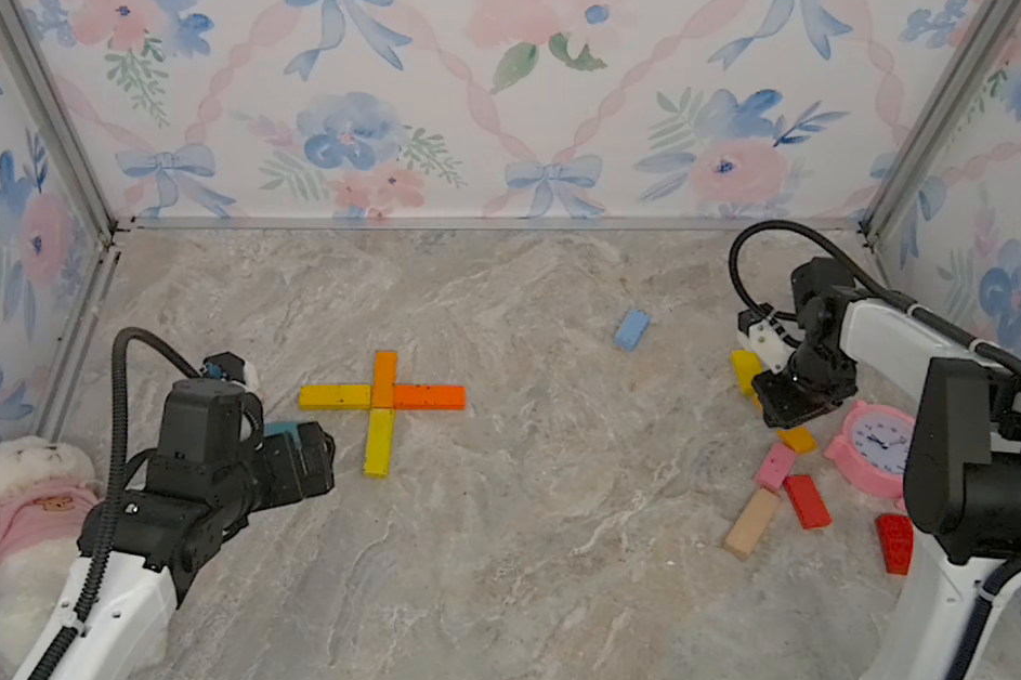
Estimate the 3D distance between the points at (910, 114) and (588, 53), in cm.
45.8
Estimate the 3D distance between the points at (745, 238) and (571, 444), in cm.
31.9
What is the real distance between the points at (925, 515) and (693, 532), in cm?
37.0
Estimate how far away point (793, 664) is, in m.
0.835
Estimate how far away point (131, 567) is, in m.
0.534
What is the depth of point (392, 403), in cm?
101.8
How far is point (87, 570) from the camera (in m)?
0.530
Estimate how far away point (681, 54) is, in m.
1.046
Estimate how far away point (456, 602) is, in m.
0.873
